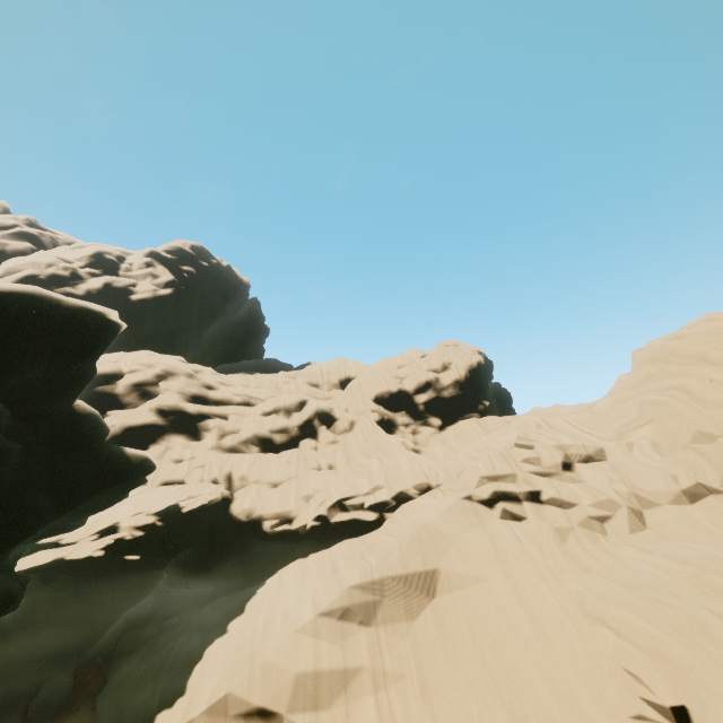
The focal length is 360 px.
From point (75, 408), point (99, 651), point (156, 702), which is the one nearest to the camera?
point (75, 408)

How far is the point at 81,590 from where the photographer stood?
1689 centimetres

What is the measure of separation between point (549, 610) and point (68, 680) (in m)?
23.3

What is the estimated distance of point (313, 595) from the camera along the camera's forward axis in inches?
603

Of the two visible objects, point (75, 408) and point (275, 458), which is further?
point (275, 458)

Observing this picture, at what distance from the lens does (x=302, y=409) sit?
30500mm

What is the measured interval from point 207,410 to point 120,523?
1297cm

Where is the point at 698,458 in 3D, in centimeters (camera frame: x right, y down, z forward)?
(1483, 425, 1590)

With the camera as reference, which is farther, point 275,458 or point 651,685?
point 275,458

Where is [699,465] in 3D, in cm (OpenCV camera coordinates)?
(1472, 455, 1573)

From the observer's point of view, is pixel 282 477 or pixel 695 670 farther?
pixel 282 477

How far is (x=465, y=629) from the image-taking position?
13.5 metres

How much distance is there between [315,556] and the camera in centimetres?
1967

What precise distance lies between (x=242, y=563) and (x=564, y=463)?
1995cm

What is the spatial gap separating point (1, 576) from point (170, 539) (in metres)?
14.2

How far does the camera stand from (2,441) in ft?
22.6

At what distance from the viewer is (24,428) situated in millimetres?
8008

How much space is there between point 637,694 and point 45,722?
999 inches

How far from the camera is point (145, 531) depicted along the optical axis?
1783 centimetres

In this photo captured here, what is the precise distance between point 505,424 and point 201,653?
2534 cm

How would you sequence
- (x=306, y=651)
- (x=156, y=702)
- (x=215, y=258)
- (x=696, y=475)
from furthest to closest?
(x=215, y=258), (x=696, y=475), (x=156, y=702), (x=306, y=651)

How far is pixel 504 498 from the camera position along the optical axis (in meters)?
17.4

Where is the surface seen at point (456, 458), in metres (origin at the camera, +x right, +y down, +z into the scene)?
(5.57, 5.63, 21.08)
